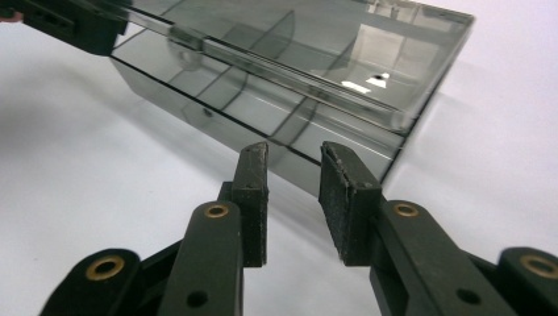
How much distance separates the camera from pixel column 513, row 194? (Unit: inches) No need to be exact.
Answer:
6 inches
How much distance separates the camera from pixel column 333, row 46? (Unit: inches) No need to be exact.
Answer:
8 inches
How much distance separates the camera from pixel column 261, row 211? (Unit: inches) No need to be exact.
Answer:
3 inches
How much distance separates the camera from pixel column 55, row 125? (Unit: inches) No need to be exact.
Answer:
8 inches
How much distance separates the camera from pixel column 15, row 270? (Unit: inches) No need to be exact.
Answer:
6 inches
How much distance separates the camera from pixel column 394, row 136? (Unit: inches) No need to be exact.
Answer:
7 inches
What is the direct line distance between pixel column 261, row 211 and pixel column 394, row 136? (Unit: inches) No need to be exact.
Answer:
5 inches
